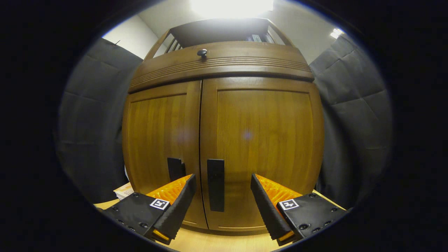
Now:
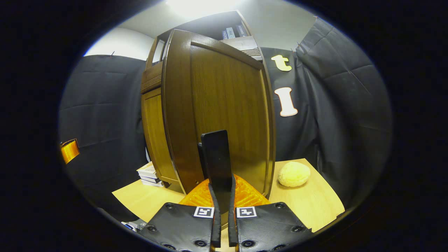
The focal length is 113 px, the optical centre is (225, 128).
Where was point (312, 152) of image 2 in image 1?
hidden
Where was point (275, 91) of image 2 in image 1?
hidden
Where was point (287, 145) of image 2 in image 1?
hidden
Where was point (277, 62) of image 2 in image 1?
hidden
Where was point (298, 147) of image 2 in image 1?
hidden
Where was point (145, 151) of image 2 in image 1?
[123, 167]
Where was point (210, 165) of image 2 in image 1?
moved
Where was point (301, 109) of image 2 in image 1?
hidden
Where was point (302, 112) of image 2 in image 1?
hidden
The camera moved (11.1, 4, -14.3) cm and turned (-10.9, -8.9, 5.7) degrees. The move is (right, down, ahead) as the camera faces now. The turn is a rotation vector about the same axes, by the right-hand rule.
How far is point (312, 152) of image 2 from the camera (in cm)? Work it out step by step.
In image 1: hidden, so can't triangulate
Estimated depth: about 81.0 cm
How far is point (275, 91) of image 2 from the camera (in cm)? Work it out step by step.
In image 1: hidden, so can't triangulate
Estimated depth: about 91.9 cm
